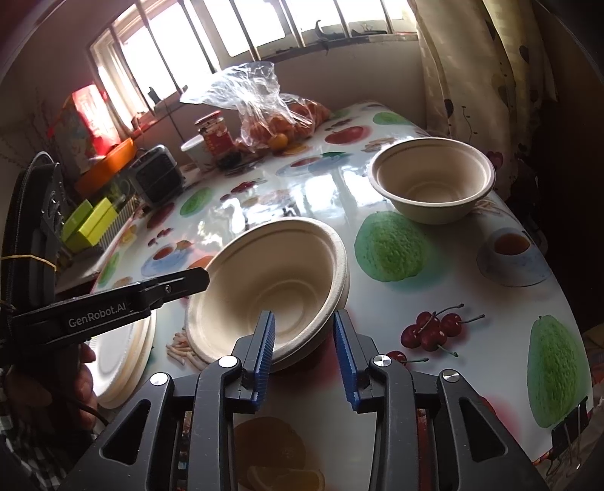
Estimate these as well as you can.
Question: Need depth of the single bowl at pixel (x=432, y=183) from the camera. (Unit: centimeters)
Answer: 23.1cm

Question: how far apart the single bowl at pixel (x=432, y=183) and pixel (x=268, y=148)
(Unit: centimeters)
Answer: 35.2cm

Question: How far is pixel (x=316, y=350) located from pixel (x=317, y=388), in centimeters?
Answer: 3.0cm

Question: Let me know the depth of pixel (x=268, y=148). (Unit: centimeters)
Answer: 45.9cm

Question: Work out how far pixel (x=123, y=161) is from the camera's viewpoint. (Unit: centimeters)
Answer: 58.2cm

Question: If I'm looking through this camera, how far away is pixel (x=317, y=388), in centimeters?
Answer: 14.8cm

Question: How far is pixel (x=182, y=78) from pixel (x=106, y=226), in centimeters?
Answer: 54.2cm

